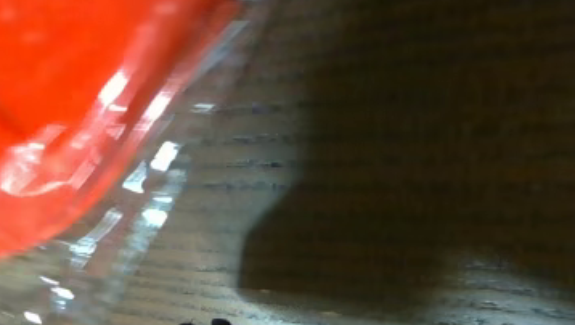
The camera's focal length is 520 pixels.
What distance is the spot at (447, 269) from the camera at? No need to be exact. Answer: about 10 centimetres
What is the Euclidean distance between the spot at (191, 251) and the spot at (392, 280)? No need to be exact. Answer: about 4 centimetres
Camera-wise, the spot at (119, 253) or the spot at (469, 205), which is closer? Answer: the spot at (469, 205)
Could you estimate how far the spot at (191, 251) is from the camera? No need to be exact. Answer: about 11 centimetres
depth of the spot at (334, 124)
No need to be exact. Answer: about 10 centimetres
I want to know how far the spot at (119, 253) is from the spot at (447, 269). No need to be exact. Answer: about 7 centimetres
Depth to the spot at (392, 280), please. No need to be exact. Answer: about 10 centimetres
Between the spot at (469, 205) and the spot at (334, 124), what's the distance? No need to be exact. Answer: about 3 centimetres
